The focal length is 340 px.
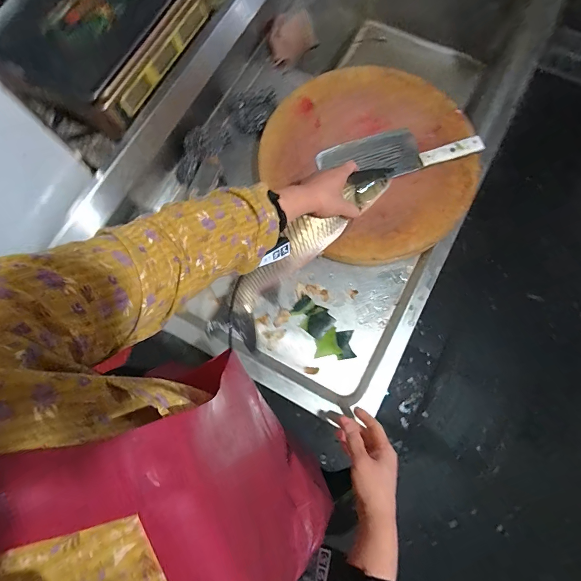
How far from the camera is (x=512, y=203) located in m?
1.78

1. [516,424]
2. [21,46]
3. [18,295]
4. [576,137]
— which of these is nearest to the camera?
[18,295]

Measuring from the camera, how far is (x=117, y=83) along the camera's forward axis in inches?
22.22

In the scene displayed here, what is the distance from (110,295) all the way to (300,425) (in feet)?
3.99

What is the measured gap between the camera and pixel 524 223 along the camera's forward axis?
170.5 centimetres

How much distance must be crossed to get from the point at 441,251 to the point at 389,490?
0.42 metres

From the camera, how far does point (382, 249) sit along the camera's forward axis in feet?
2.06

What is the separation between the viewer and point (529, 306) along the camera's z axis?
1.41 meters

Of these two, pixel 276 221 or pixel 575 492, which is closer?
pixel 276 221

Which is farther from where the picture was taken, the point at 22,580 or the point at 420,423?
the point at 420,423

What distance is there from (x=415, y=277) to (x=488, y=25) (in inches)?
34.30

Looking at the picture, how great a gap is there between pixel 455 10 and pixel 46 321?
1317 millimetres

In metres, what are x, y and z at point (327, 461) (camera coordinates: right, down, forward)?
(0.141, 0.641, 1.285)

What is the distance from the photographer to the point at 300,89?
69.1 centimetres

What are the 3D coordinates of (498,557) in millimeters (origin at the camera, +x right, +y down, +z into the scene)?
(736, 945, 1208)

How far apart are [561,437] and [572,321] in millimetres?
533

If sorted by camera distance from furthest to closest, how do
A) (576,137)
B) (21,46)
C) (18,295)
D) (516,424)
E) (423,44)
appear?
(576,137) > (516,424) > (423,44) > (21,46) > (18,295)

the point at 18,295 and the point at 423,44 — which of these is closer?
the point at 18,295

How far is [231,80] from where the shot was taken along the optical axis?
28.43 inches

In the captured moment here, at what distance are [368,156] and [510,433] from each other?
4.023ft

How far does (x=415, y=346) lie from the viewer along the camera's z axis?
4.534 feet

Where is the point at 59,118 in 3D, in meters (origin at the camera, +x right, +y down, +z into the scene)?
(-0.414, -0.309, 0.614)

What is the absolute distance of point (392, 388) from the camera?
1355 mm
